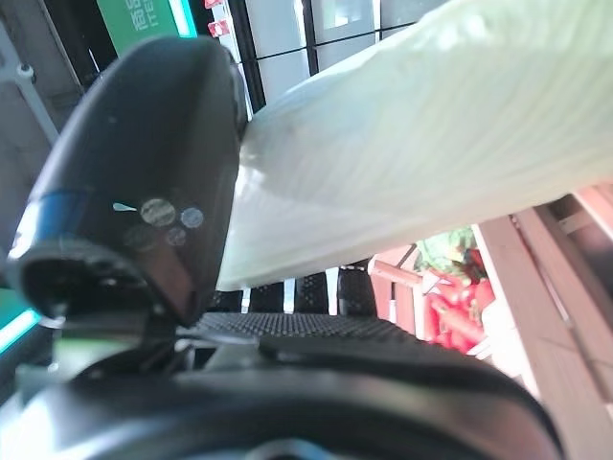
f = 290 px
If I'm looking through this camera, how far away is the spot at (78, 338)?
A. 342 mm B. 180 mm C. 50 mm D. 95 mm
C. 50 mm
